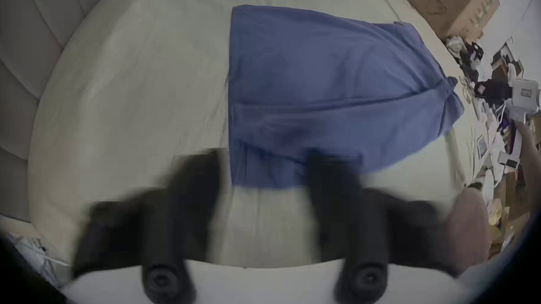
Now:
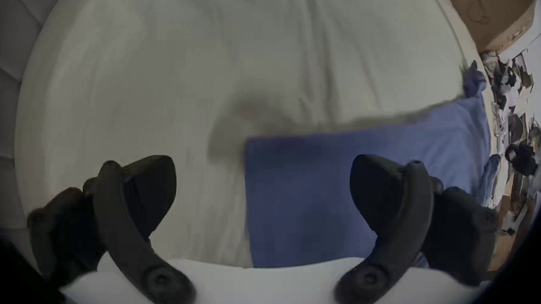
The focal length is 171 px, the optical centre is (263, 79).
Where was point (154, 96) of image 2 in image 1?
[191, 35]
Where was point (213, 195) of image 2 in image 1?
[215, 68]
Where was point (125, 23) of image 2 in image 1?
[172, 10]
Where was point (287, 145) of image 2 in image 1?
[250, 50]
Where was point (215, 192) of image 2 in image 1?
[216, 66]
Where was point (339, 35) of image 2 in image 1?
[282, 16]
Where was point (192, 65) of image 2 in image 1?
[210, 25]
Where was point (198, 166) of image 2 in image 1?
[210, 57]
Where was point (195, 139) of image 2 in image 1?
[210, 48]
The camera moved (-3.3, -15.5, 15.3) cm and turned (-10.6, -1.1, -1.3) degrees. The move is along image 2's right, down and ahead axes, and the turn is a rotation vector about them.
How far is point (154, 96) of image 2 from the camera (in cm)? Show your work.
In image 1: (191, 35)
Lens distortion: too large to triangulate
Depth ≈ 12.9 cm
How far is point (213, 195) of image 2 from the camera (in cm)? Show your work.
In image 1: (215, 68)
Lens distortion: too large to triangulate
Depth ≈ 10.5 cm
